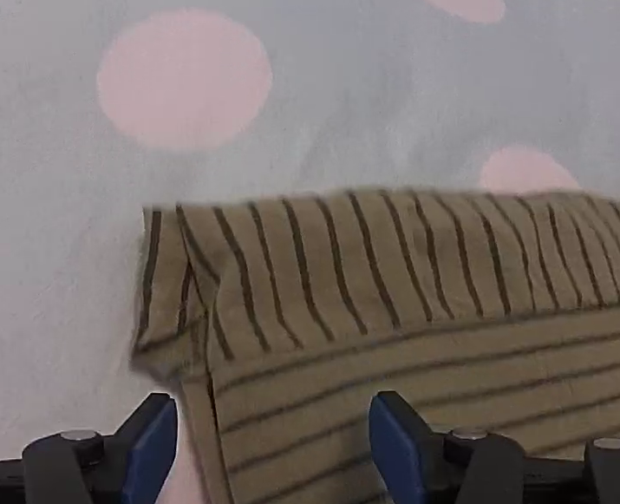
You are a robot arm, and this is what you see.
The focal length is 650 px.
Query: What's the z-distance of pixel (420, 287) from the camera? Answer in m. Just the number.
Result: 0.220
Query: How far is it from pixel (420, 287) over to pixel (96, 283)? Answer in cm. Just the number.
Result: 10.8
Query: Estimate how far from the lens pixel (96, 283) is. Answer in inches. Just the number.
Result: 7.8
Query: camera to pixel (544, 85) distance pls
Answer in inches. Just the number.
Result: 13.1
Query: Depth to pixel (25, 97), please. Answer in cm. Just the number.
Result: 21.6
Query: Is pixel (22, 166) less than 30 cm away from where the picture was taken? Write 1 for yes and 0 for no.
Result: 1
